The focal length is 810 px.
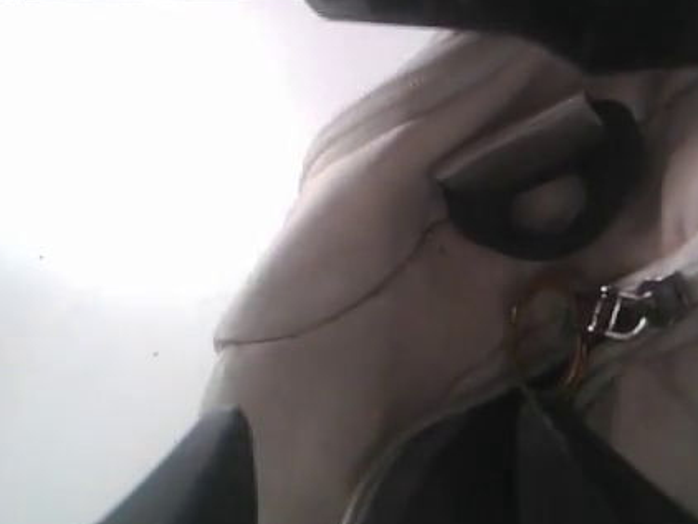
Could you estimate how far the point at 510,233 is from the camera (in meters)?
0.18

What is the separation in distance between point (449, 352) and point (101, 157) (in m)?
0.41

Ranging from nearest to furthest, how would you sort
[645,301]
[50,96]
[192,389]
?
[645,301]
[192,389]
[50,96]

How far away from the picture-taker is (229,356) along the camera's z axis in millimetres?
188

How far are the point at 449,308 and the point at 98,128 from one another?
1.410ft

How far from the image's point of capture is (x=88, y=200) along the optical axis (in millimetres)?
542

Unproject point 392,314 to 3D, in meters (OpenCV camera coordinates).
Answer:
(0.010, 0.012, 0.192)

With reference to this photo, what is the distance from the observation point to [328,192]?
185 millimetres

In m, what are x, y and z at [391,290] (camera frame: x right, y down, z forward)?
(0.010, 0.007, 0.192)

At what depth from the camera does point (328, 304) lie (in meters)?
0.19

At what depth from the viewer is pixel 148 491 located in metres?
0.09

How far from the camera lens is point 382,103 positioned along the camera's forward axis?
0.18m

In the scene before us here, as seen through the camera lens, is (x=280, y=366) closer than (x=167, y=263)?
Yes

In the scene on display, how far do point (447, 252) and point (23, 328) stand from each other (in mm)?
419

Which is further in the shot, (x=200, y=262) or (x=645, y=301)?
(x=200, y=262)

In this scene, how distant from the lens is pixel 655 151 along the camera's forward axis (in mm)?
170

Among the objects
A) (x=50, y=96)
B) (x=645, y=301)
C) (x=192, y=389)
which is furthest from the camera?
(x=50, y=96)

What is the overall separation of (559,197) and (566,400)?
4.4 cm

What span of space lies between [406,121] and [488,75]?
0.067 feet

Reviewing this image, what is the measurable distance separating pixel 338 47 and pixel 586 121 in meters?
0.30

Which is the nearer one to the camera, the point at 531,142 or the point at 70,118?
the point at 531,142

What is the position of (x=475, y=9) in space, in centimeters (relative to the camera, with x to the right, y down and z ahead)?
(1.9, -3.7, 11.9)

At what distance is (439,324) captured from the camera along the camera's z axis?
0.634ft
